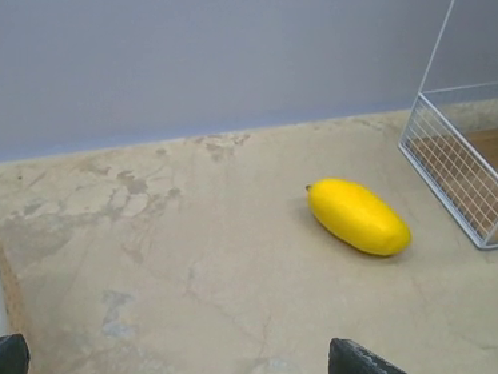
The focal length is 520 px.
- In a list sorted by decreasing x-coordinate, would an object exactly at the image centre come before or after the yellow fruit @ <343, 205>?
- After
- Poking the yellow fruit @ <343, 205> so it moves toward the image's vertical centre line: left or right side?
- Right
